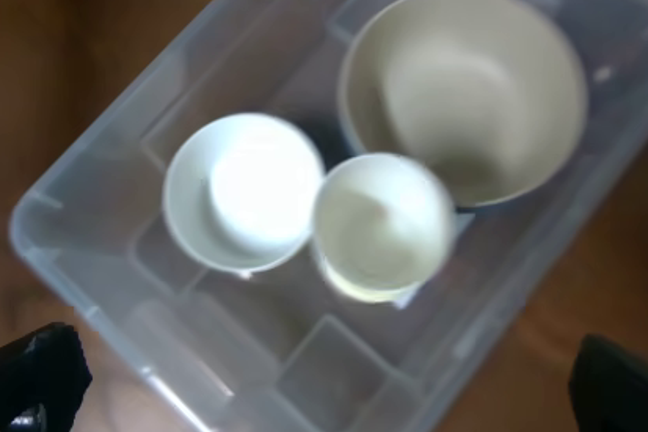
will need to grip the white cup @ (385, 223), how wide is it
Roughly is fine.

~78 millimetres

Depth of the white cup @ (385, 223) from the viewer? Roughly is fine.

~294 millimetres

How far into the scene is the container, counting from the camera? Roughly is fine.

~405 millimetres

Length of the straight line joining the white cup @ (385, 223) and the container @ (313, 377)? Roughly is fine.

~177 millimetres

